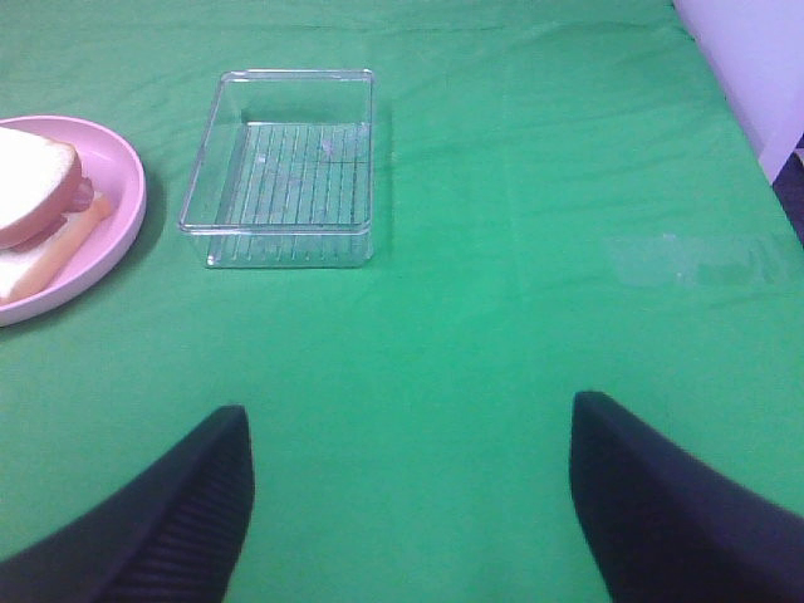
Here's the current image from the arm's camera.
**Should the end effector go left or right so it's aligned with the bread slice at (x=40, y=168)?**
left

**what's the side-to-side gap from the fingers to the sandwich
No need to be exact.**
left 234 mm

